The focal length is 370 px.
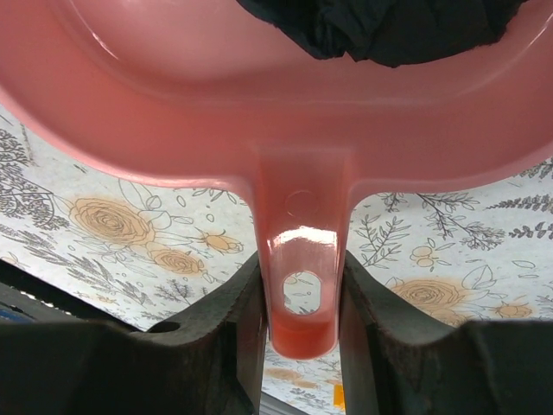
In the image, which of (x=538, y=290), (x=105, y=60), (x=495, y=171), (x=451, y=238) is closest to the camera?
(x=495, y=171)

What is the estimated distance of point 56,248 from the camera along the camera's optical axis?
8.83 inches

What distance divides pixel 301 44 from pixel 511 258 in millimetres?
144

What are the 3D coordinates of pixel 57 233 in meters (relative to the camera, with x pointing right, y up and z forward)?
(-0.118, -0.014, 0.210)

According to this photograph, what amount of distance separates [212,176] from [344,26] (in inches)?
1.93

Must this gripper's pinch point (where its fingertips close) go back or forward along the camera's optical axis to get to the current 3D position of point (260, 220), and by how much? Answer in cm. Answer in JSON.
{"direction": "back", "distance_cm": 4.5}

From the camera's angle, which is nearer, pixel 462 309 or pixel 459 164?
pixel 459 164

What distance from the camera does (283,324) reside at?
0.127m

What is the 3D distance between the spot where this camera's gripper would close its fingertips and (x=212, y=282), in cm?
9.9

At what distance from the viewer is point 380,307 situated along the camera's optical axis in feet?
0.277

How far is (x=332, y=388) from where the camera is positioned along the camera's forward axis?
40.1 centimetres

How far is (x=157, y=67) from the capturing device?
0.108 m

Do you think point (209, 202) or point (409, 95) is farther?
point (209, 202)

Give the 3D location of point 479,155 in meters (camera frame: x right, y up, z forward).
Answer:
(0.050, 0.013, 0.088)

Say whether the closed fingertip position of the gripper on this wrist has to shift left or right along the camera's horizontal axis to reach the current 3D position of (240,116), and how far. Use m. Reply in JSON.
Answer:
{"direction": "left", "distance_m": 0.021}

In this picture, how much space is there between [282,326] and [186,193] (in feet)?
0.241

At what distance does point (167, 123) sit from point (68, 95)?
24 millimetres

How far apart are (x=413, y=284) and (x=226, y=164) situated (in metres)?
0.144

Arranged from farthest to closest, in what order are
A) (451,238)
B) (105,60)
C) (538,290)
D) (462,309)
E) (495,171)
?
(462,309) > (538,290) > (451,238) > (105,60) > (495,171)

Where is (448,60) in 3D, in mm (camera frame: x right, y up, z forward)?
(46, 39, 96)

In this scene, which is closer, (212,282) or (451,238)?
(451,238)

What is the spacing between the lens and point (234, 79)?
0.355 feet

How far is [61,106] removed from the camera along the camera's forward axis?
9.3 centimetres

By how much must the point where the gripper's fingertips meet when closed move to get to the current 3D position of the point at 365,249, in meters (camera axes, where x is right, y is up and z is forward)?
(0.033, 0.000, 0.031)

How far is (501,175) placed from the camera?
0.084m

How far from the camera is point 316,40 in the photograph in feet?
0.306

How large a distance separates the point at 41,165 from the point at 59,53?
0.283 ft
